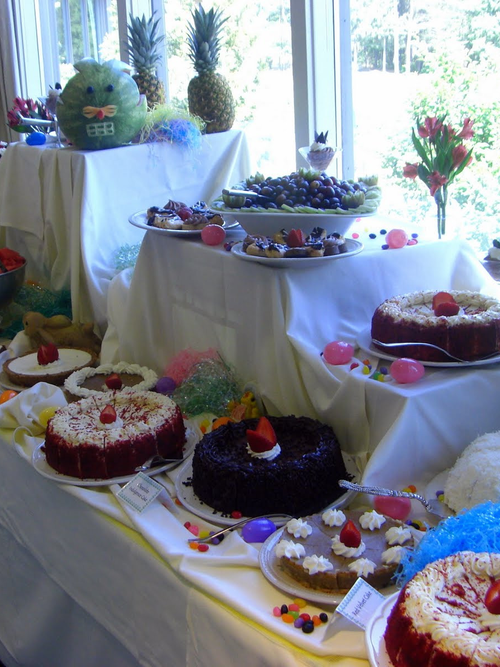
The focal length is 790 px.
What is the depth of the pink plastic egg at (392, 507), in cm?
116.0
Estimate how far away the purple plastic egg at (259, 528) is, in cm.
114.8
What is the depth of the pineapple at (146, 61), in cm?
236.5
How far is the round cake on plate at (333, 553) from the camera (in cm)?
105.1
